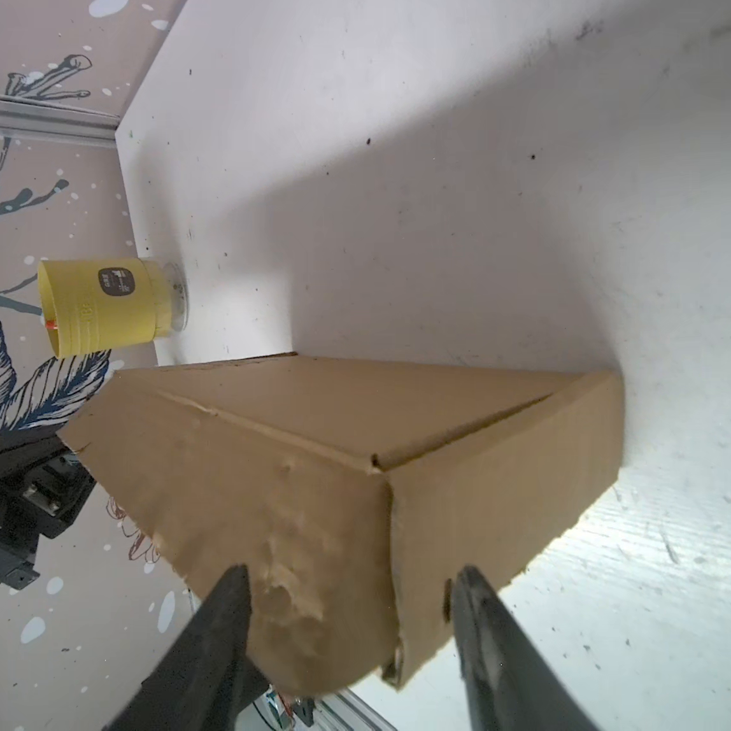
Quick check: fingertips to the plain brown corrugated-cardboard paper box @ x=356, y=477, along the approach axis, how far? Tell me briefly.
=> 23 millimeters from the fingertips.
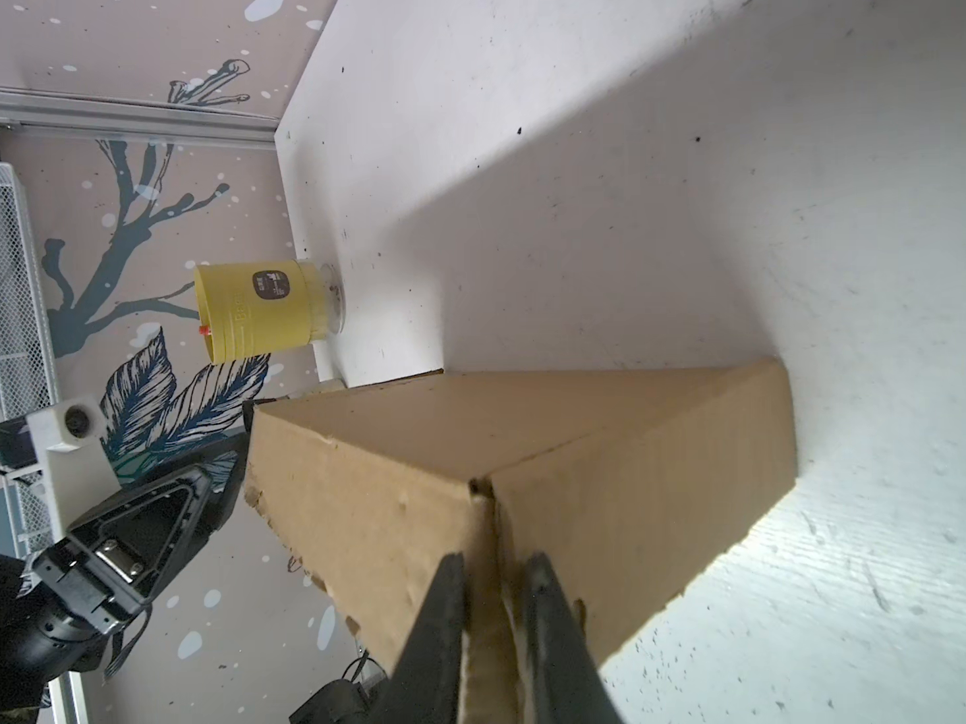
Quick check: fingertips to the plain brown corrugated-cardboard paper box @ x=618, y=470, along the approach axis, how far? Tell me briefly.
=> 26 millimeters from the fingertips.
